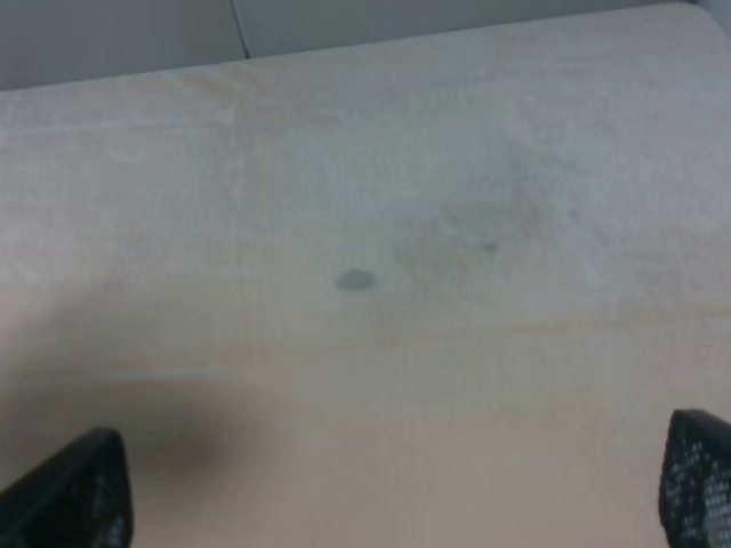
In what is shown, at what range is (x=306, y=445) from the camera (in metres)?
0.392

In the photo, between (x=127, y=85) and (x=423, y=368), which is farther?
(x=127, y=85)

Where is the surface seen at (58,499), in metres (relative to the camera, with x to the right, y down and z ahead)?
(-0.039, 0.028, 0.088)

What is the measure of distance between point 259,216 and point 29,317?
6.73 inches

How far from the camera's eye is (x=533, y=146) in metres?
0.543

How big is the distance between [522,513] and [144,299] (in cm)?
28.0

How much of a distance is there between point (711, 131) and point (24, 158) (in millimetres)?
554

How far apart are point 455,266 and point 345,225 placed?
3.48 inches

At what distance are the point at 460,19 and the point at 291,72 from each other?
16.7 cm

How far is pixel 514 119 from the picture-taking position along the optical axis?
1.863ft

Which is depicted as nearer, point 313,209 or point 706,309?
point 706,309

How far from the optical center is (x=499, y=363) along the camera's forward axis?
16.34 inches

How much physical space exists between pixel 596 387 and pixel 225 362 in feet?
0.729

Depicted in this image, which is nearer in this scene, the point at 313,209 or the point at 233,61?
the point at 313,209

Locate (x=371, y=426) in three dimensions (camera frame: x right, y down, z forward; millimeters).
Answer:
(2, 86, 396)

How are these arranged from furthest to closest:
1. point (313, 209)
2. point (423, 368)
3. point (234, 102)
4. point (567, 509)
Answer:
point (234, 102)
point (313, 209)
point (423, 368)
point (567, 509)

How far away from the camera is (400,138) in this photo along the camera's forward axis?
56.5 cm

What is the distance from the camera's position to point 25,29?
63.4cm

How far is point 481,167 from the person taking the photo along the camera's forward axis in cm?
53.3

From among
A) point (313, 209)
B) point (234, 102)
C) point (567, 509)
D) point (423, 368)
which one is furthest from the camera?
point (234, 102)

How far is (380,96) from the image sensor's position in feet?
1.989

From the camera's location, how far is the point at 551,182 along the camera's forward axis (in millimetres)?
515

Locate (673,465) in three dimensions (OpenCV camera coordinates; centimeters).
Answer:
(4.7, 2.9, 10.9)
